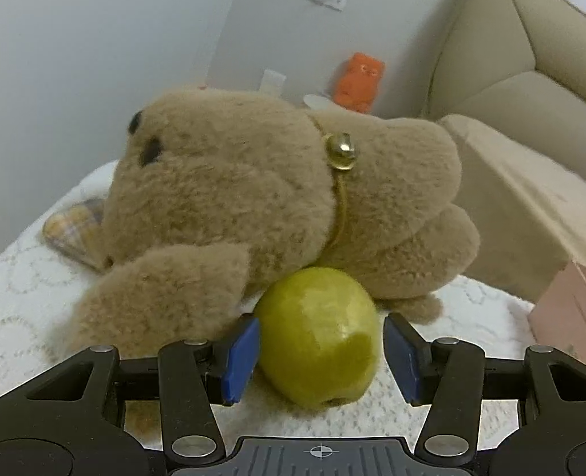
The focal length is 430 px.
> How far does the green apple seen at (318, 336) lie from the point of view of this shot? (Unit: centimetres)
Around 16.7 centimetres
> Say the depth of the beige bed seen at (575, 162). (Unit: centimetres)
Around 129.7 centimetres
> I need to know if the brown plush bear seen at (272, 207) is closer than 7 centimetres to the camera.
No
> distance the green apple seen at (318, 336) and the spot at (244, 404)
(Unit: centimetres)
Around 4.9 centimetres
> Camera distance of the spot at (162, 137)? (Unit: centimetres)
Around 17.7 centimetres
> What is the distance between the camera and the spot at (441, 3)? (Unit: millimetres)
Around 1288 millimetres
